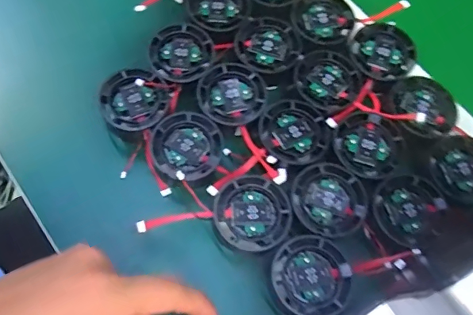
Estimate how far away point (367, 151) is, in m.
0.336
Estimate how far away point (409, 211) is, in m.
0.320
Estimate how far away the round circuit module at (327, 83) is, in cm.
36.2
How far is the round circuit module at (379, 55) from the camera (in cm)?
37.1
